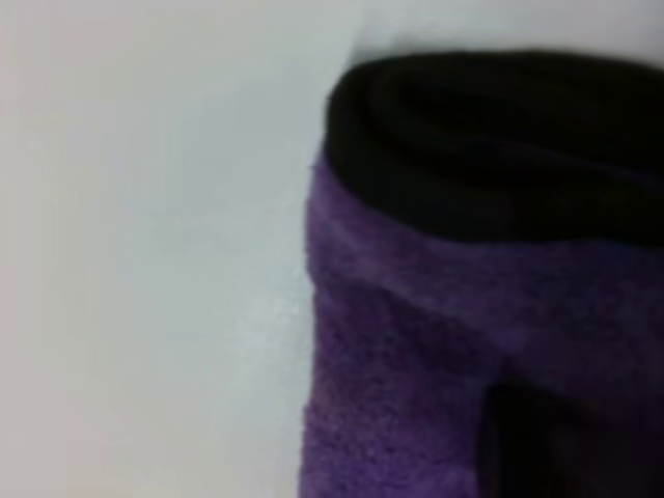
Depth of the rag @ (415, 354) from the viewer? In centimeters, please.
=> 11.6 cm
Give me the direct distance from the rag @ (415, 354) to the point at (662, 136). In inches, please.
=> 2.1 in
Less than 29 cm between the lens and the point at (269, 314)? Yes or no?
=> yes
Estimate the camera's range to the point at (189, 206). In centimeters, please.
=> 11.7 cm
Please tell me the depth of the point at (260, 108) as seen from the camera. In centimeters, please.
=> 10.6 cm
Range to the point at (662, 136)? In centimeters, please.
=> 9.6 cm
